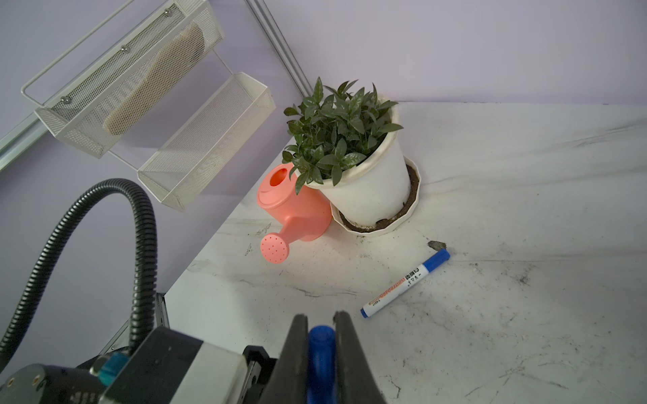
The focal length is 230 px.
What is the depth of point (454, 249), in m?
0.301
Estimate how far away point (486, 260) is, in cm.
27.7
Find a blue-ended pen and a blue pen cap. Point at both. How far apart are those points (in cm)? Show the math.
Blue-ended pen: pixel (412, 278), depth ≈ 29.7 cm
Blue pen cap: pixel (441, 256), depth ≈ 29.4 cm
Offset in the image plane ≈ 4.7 cm
Depth offset = 29.7 - 29.4 = 0.3 cm
Total distance = √(offset in the image plane² + depth offset²) = √(4.7² + 0.3²) = 4.7 cm
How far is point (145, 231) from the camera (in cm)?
13.2
